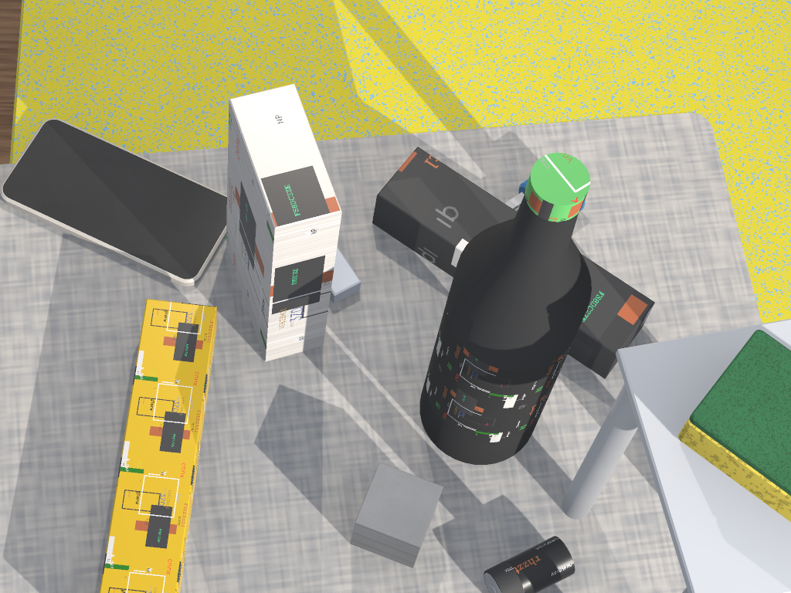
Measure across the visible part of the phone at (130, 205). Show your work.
True size ≈ 14.9 cm
Edges: (20, 155), (219, 247)
Apparent size = √((219 − 20)² + (247 − 155)²) = 219 px
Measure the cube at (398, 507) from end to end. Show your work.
True size ≈ 5.6 cm
Edges: (380, 555), (411, 474)
Apparent size = √((411 − 380)² + (555 − 474)²) = 87 px
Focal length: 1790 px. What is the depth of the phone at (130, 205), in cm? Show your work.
Depth = focal length × true size / apparent size = 1790 × 14.9 / 219 = 121.8 cm
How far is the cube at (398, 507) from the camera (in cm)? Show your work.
Depth = focal length × true size / apparent size = 1790 × 5.6 / 87 = 115.2 cm
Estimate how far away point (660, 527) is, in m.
1.13
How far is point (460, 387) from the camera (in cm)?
104.7
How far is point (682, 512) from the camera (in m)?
0.90
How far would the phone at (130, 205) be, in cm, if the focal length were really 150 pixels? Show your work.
Depth = focal length × true size / apparent size = 150 × 14.9 / 219 = 10.2 cm
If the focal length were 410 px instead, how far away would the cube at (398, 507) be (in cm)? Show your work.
Depth = focal length × true size / apparent size = 410 × 5.6 / 87 = 26.4 cm
